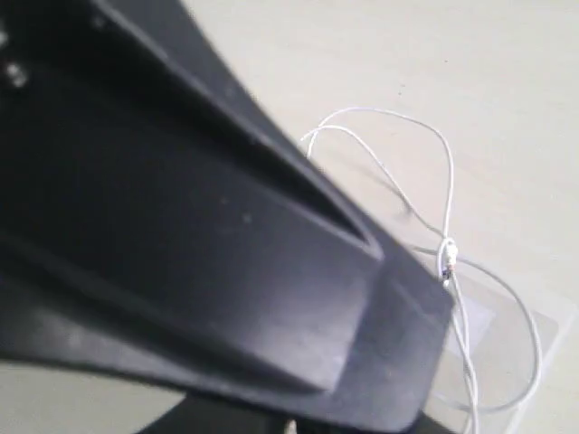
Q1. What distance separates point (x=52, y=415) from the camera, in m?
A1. approx. 0.197 metres

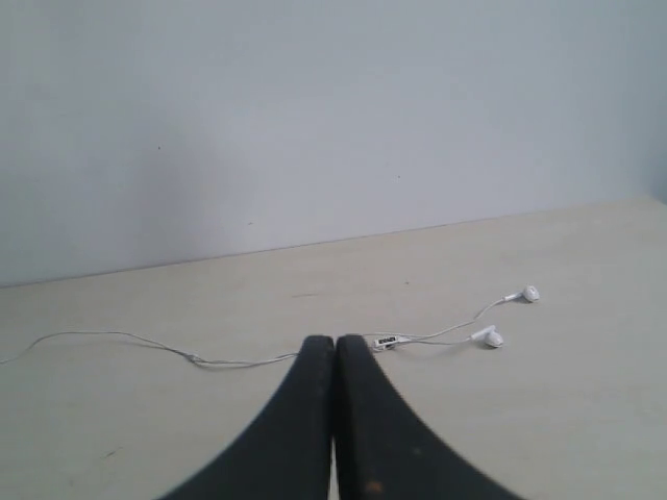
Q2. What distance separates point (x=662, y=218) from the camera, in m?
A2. approx. 0.665 metres

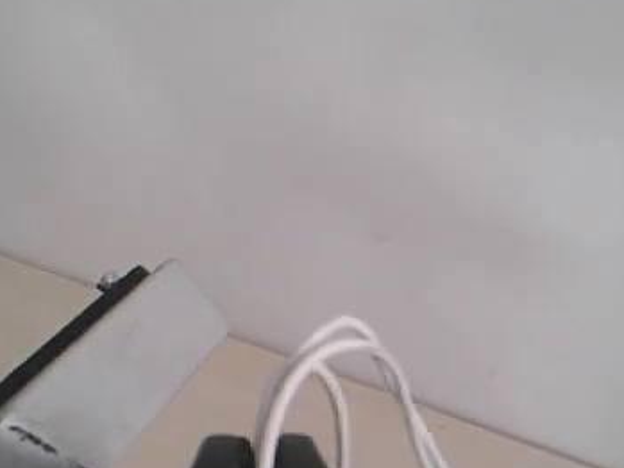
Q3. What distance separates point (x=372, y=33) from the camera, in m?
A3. approx. 0.533 metres

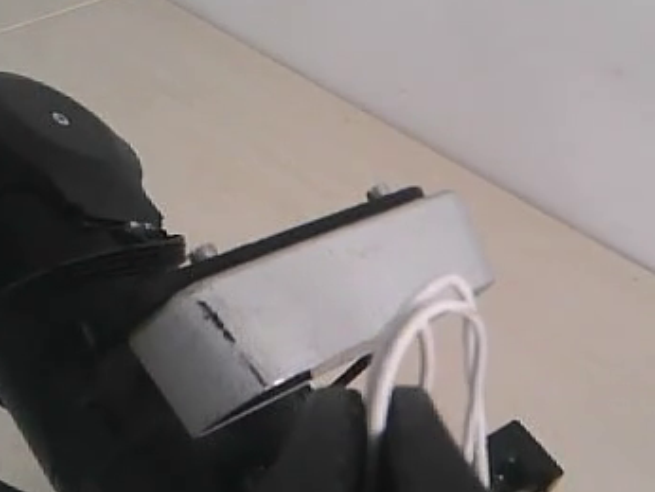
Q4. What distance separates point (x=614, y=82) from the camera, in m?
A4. approx. 0.574 metres

